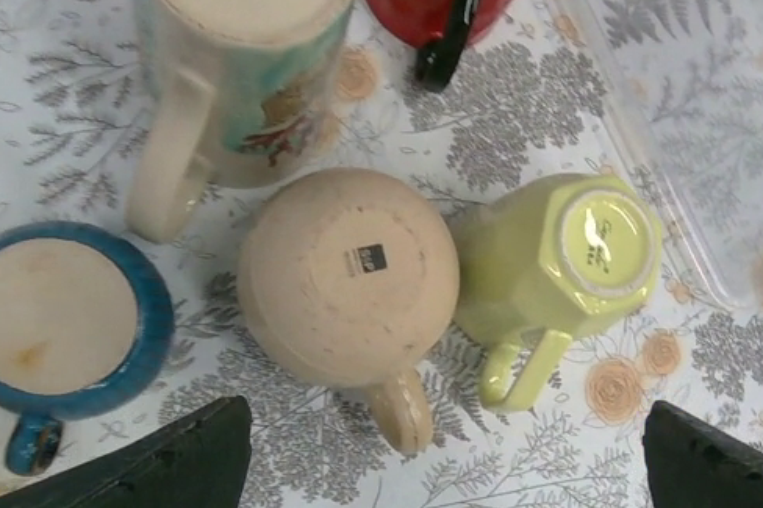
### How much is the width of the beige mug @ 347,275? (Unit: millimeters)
92 millimeters

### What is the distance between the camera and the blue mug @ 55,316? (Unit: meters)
0.261 meters

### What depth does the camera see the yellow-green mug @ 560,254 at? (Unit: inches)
11.0 inches

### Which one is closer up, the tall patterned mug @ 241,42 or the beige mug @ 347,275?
The tall patterned mug

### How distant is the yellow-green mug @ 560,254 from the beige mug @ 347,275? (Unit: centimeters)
8.8 centimeters

